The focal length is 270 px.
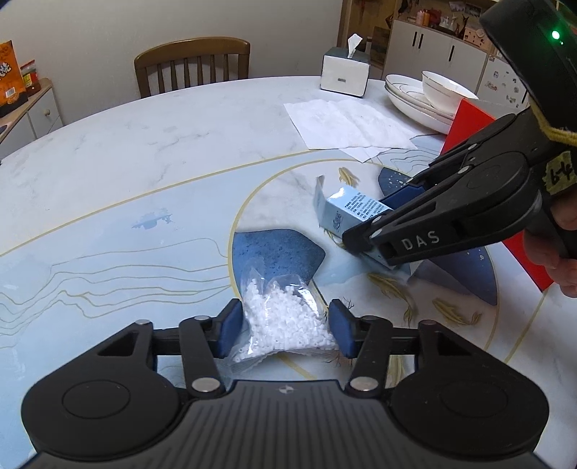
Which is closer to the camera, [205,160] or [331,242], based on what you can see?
[331,242]

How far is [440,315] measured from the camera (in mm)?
174

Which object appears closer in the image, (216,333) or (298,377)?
(216,333)

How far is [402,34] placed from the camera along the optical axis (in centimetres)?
171.7

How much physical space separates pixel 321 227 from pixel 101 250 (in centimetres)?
18.9

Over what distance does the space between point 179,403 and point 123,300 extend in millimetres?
145

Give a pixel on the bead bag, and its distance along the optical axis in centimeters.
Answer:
[283, 318], 13.9 centimeters

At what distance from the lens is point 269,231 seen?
215 mm

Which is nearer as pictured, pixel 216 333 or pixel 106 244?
pixel 216 333

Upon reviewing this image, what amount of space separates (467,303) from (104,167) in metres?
0.402

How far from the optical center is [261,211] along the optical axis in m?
0.230

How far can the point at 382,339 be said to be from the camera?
0.083m

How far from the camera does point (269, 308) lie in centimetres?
14.2

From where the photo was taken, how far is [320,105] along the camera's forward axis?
382 millimetres

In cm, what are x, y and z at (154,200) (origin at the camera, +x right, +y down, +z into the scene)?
(-12.3, -3.7, 23.0)

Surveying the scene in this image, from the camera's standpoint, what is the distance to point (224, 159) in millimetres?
278

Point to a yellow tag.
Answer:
(560, 173)

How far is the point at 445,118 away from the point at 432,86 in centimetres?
6.1

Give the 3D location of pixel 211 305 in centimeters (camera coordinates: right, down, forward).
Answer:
(-4.9, 4.3, 17.0)
